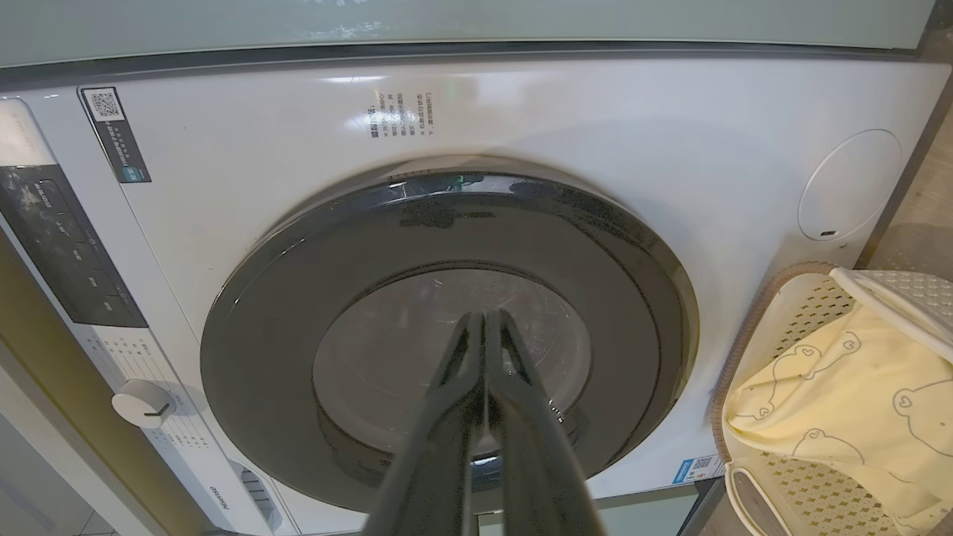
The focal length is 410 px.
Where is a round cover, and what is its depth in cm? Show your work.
Pixel: (849, 185)
Edges: (821, 240), (880, 129)
Size in pixels = √((880 − 821)² + (240 − 129)²) = 126 px
True size ≈ 11.2 cm
Depth = focal length × true size / size in pixels = 410 × 11.2 / 126 = 36.4 cm
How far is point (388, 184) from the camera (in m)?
0.269
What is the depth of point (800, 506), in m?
0.430
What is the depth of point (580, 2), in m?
0.264
